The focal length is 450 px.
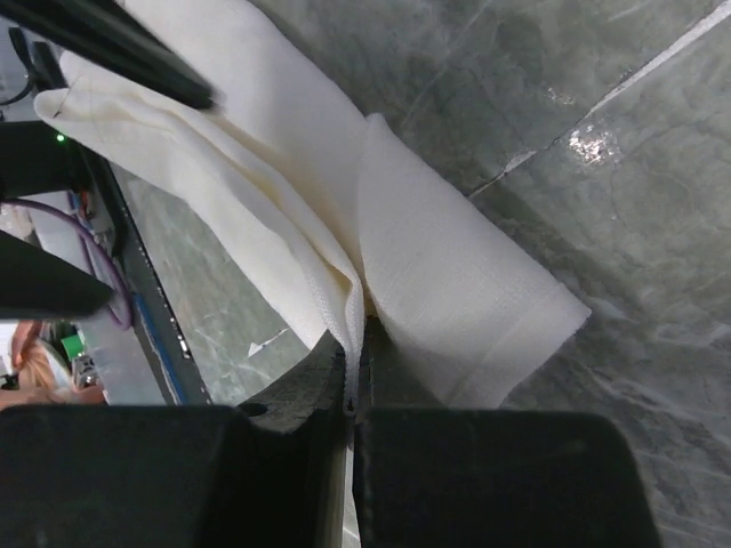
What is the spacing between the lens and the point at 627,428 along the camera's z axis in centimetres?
11.0

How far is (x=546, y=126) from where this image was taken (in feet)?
0.341

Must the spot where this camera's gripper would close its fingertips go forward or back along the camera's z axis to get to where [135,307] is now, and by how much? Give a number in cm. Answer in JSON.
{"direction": "forward", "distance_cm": 26.9}

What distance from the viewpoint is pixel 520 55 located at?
0.104 metres

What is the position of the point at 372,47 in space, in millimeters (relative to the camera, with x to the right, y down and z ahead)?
(0, -68, 135)

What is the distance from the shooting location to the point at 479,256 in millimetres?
114

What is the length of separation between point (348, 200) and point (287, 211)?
0.022 m

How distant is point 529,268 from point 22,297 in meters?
0.123

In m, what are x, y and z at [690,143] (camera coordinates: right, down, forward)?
(0.061, -0.025, 0.085)

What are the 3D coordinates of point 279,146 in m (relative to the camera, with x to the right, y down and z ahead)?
(-0.031, -0.041, 0.146)

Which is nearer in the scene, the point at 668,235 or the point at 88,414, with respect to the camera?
the point at 88,414

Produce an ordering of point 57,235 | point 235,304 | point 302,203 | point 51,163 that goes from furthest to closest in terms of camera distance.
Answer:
point 57,235 → point 51,163 → point 235,304 → point 302,203

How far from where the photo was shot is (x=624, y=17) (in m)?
0.087

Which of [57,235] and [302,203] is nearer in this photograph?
[302,203]

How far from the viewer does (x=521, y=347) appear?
0.109 metres

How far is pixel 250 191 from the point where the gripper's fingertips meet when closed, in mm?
58

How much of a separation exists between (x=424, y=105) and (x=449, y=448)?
0.113 m

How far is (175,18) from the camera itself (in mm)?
169

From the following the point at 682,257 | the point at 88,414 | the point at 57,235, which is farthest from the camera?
the point at 57,235

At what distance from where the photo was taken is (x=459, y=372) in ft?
0.375

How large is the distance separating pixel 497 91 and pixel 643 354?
2.81 inches

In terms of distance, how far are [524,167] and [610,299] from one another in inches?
1.48

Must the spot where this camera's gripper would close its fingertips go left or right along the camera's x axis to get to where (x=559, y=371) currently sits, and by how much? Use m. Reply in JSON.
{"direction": "right", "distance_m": 0.055}

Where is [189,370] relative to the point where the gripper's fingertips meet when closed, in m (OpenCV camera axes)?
(-0.146, 0.062, 0.216)

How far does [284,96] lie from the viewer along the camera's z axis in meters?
0.145

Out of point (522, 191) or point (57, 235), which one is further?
point (57, 235)
